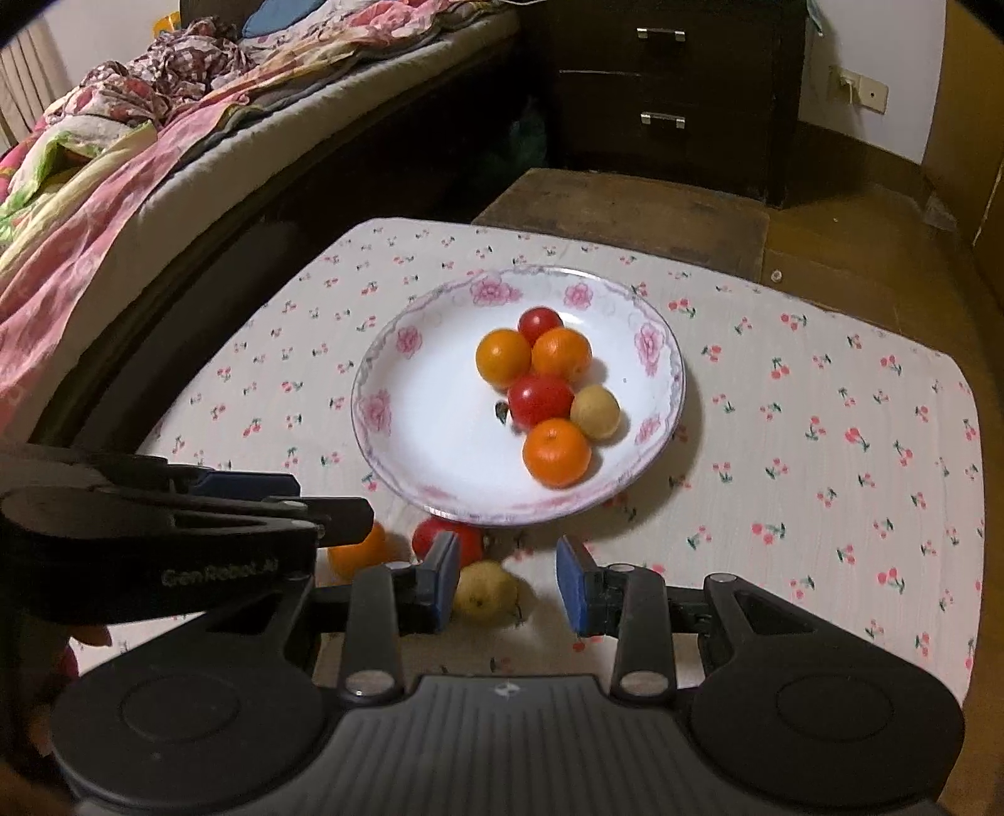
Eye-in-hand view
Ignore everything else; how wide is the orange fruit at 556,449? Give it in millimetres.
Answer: 32
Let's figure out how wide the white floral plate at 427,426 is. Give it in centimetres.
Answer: 18.1
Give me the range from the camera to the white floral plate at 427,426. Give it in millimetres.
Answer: 272
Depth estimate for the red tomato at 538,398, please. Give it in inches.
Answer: 9.5
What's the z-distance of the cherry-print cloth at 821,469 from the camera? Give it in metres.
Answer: 0.221
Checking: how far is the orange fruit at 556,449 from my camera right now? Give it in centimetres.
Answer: 22.3
